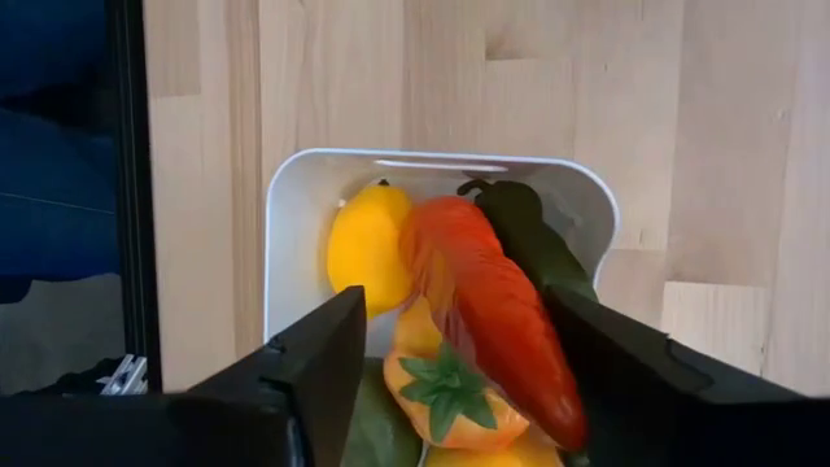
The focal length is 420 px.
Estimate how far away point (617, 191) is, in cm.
21.4
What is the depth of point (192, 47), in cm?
27.8
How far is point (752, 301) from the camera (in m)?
0.201
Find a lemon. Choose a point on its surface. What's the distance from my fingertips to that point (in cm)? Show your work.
Where the fingertips would meet: pixel (452, 306), depth: about 10.9 cm
Lemon: pixel (365, 263), depth: about 20.3 cm
Forward = object depth - fingertip depth = 20.3 - 10.9 = 9.4 cm
Right of the fingertips: about -3.3 cm
Down from the fingertips: about -0.4 cm
Total distance = sqrt(forward^2 + right^2 + down^2) = sqrt(9.4^2 + (-3.3)^2 + (-0.4)^2) = 10.0 cm
